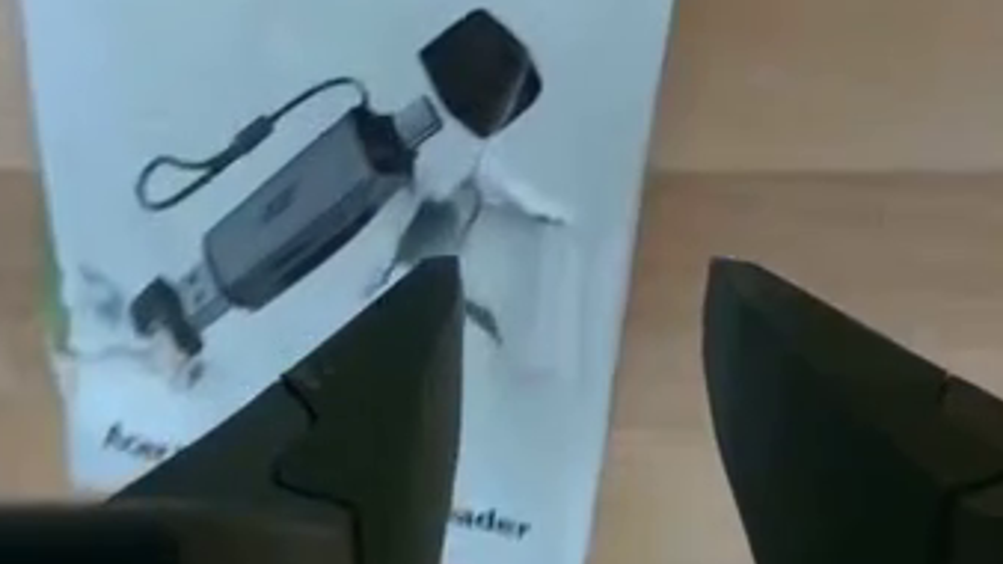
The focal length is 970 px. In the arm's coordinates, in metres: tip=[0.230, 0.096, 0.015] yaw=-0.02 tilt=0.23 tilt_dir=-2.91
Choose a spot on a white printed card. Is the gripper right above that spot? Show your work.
White printed card: at (354, 123)
Spot straight below the gripper: (629, 210)
Gap right in the picture ≈ -0.039 m
Gap up in the picture ≈ 0.009 m
Picture right, in the arm's axes = (cos(yaw), sin(yaw)) = (cos(-0.02), sin(-0.02)) = (1.000, -0.020)
Picture up, in the arm's axes = (-sin(yaw), cos(yaw)) = (0.020, 1.000)
Move = gap right * picture right + gap up * picture up = -0.039 * (1.000, -0.020) + 0.009 * (0.020, 1.000) = (-0.039, 0.010) m
Goal = tip + move = (0.230, 0.096) + (-0.039, 0.010) = (0.191, 0.106) m
Length of the move = sqrt((-0.039)^2 + 0.010^2) = 0.040 m
Lined up (within 0.02 m)? 0.040 >= 0.02, so no
